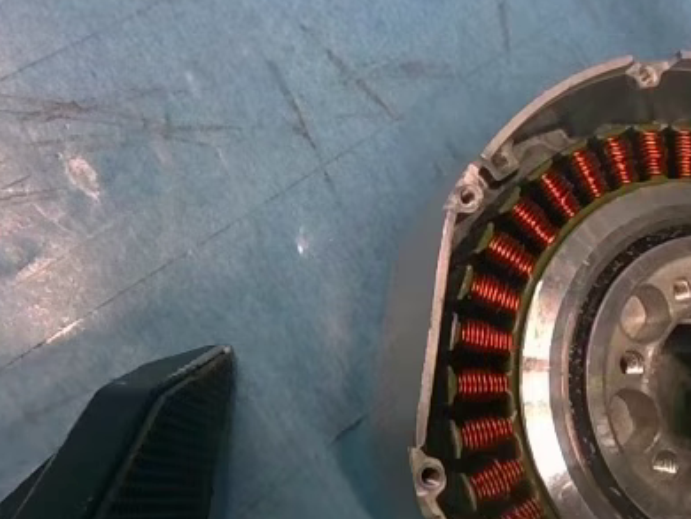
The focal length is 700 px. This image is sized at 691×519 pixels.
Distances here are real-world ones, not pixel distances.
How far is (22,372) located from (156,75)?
0.167 feet

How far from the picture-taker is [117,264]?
10.9 cm

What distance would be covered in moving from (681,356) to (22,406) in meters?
0.10

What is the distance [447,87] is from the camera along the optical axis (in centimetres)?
13.3

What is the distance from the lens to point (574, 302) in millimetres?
98

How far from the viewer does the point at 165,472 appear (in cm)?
7.5

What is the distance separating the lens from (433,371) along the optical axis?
87 mm

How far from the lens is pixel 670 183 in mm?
105

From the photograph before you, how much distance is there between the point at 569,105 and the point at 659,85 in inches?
0.58

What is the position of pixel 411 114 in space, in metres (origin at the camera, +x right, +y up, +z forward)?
(0.012, 0.027, 0.130)

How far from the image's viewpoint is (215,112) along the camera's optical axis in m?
0.12

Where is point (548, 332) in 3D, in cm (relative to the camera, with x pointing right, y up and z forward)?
(2.9, -1.0, 9.6)

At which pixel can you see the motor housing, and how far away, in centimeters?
(496, 289), 9.8 centimeters

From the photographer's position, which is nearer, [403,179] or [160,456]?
[160,456]

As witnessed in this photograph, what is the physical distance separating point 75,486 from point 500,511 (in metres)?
0.06

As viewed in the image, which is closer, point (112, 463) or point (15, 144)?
point (112, 463)

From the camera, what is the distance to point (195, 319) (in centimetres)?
11.1
